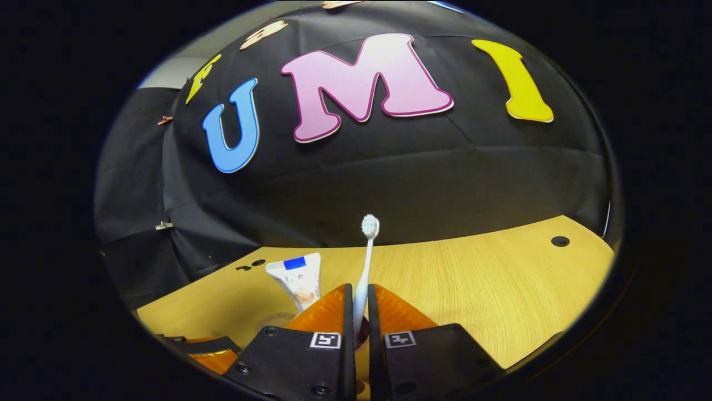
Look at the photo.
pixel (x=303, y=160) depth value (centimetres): 40
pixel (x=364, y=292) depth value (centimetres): 12
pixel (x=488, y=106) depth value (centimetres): 24
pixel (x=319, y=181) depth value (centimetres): 41
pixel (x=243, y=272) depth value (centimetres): 44
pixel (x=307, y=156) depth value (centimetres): 39
